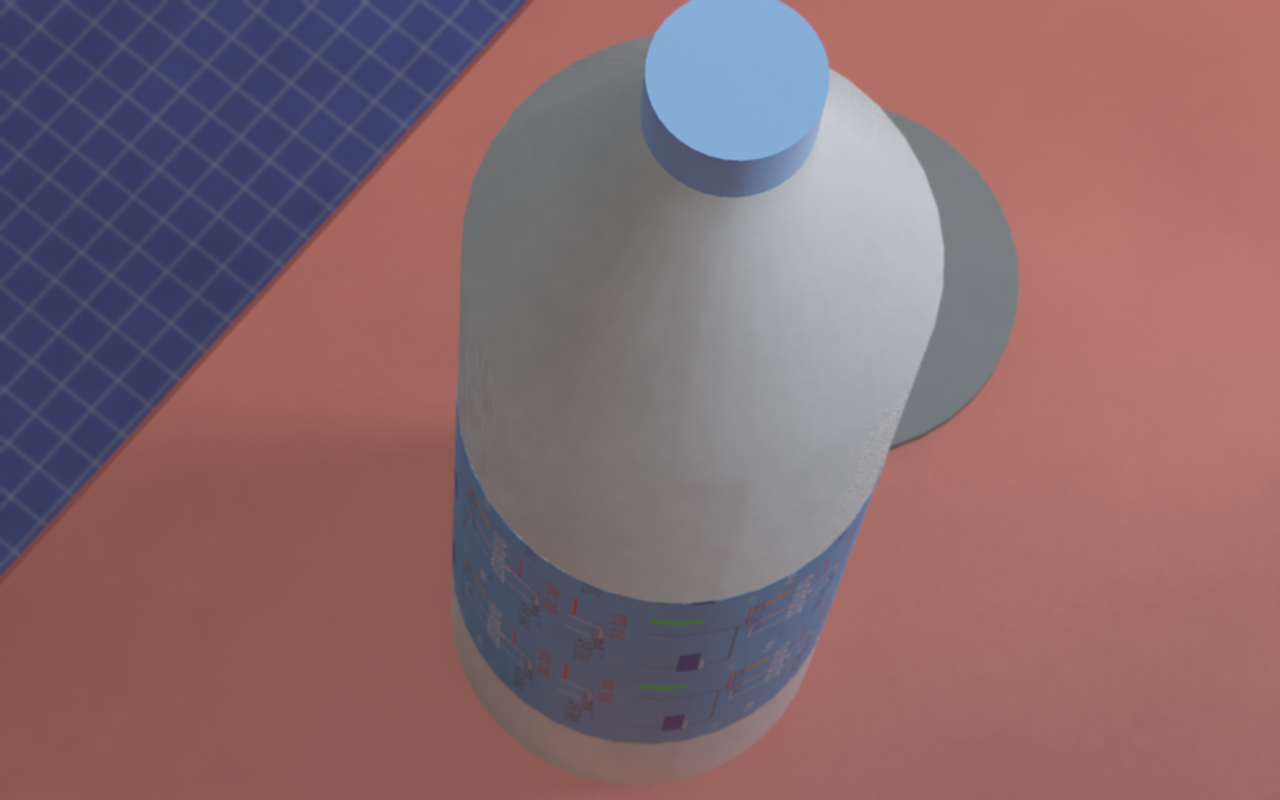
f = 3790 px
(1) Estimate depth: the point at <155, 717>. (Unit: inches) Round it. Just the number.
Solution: 35
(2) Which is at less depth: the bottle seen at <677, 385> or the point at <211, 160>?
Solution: bottle seen at <677, 385>
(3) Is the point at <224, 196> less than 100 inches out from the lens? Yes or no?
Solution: yes
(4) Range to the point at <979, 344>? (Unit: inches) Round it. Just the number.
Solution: 37
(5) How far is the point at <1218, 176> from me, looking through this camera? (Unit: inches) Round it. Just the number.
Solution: 37
